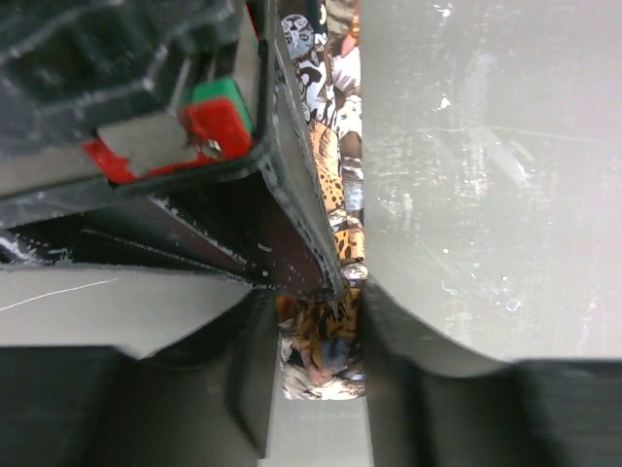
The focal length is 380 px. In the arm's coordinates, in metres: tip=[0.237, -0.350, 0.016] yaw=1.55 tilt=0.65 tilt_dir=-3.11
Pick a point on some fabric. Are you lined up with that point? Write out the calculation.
Fabric: at (321, 359)
Where the gripper would land, going straight down: (318, 283)
Offset right in the picture ~ 0.002 m
Offset up in the picture ~ -0.018 m
Picture right, in the arm's axes = (cos(yaw), sin(yaw)) = (cos(1.55), sin(1.55)) = (0.021, 1.000)
Picture up, in the arm's axes = (-sin(yaw), cos(yaw)) = (-1.000, 0.021)
Move = offset right * picture right + offset up * picture up = 0.002 * (0.021, 1.000) + (-0.018) * (-1.000, 0.021) = (0.018, 0.002) m
Target = tip + move = (0.237, -0.350) + (0.018, 0.002) = (0.255, -0.348) m
Distance to move = sqrt(0.018**2 + 0.002**2) = 0.018 m
Lined up (within 0.02 m)? 0.018 < 0.02, so yes
